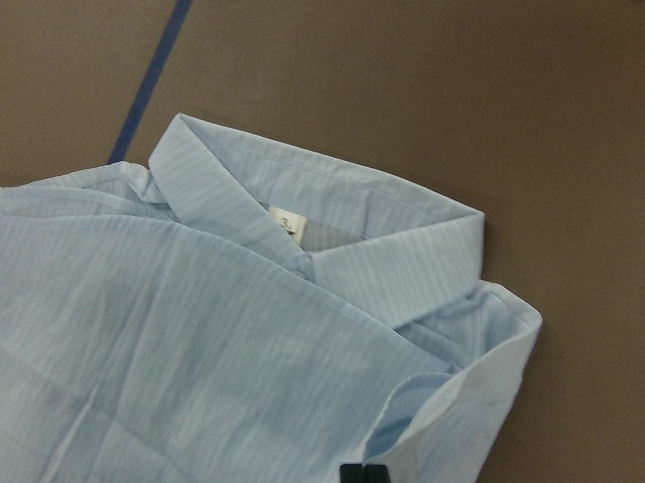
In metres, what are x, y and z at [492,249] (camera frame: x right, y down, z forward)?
(0.101, 0.005, 0.280)

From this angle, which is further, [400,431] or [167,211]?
[167,211]

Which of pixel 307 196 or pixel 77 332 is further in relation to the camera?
pixel 77 332

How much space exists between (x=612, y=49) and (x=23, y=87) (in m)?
0.38

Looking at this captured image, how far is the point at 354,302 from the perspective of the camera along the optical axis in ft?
0.95

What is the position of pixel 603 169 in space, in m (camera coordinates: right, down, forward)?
(0.163, -0.041, 0.272)

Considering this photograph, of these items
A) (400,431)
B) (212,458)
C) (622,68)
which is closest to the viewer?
(400,431)

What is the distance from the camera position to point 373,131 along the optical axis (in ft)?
0.95

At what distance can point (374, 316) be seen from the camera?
11.29 inches

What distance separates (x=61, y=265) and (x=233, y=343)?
131 mm

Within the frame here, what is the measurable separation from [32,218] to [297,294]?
19.3 cm

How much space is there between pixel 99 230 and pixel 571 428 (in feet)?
1.05

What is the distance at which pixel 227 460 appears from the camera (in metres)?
0.30

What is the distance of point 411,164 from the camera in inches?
11.27

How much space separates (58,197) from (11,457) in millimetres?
182

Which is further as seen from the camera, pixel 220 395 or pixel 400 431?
pixel 220 395

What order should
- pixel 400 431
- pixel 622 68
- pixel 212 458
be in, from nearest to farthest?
pixel 400 431 → pixel 622 68 → pixel 212 458

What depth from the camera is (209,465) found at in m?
0.30

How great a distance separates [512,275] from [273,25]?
8.46 inches

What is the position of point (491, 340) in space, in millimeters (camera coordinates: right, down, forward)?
(99, 59, 275)

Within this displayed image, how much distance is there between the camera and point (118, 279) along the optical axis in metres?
0.31

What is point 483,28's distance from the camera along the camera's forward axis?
28.2cm

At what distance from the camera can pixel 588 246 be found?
0.27m
